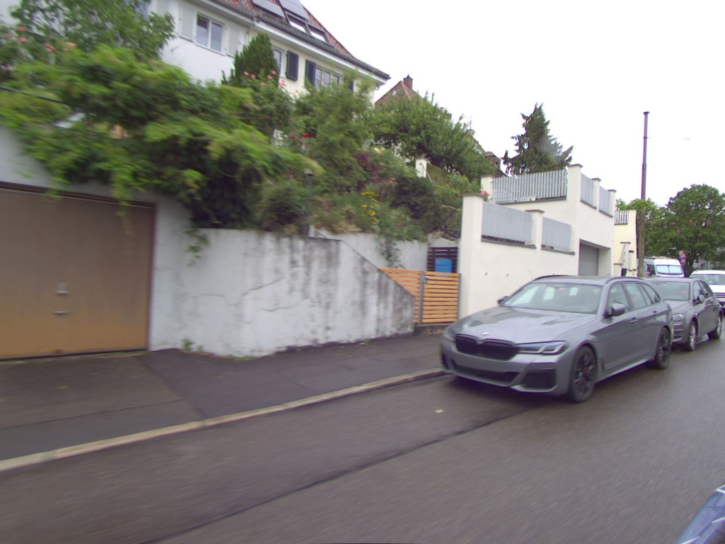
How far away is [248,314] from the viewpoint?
7.07 meters

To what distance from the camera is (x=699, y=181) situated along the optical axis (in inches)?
2377

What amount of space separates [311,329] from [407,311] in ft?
7.45

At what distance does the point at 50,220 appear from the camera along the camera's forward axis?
6451 millimetres

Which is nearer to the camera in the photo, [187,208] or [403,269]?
[187,208]

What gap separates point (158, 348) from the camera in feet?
24.2

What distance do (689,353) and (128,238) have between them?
10142mm

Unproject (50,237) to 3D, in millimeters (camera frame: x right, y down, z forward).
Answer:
(-4413, -466, 6437)

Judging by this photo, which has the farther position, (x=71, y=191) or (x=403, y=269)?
(x=403, y=269)

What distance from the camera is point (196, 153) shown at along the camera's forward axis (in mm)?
6779

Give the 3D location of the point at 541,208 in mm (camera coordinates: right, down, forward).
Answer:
(4921, -1684, 12280)

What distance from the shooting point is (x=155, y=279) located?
289 inches

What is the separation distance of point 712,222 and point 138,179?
7296 centimetres

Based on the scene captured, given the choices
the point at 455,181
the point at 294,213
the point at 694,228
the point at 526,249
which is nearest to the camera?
the point at 294,213

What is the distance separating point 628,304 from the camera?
6.35 metres

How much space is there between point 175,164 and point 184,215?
82 cm

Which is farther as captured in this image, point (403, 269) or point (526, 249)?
point (526, 249)

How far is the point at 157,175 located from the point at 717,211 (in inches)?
2766

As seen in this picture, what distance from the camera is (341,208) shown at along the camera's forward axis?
1014 centimetres

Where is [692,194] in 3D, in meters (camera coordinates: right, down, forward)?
(43.34, -9.80, 58.34)

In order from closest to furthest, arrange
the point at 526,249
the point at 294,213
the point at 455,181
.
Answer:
the point at 294,213 < the point at 526,249 < the point at 455,181

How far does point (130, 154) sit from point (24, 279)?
2191 millimetres

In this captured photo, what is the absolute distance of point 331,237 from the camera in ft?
31.2
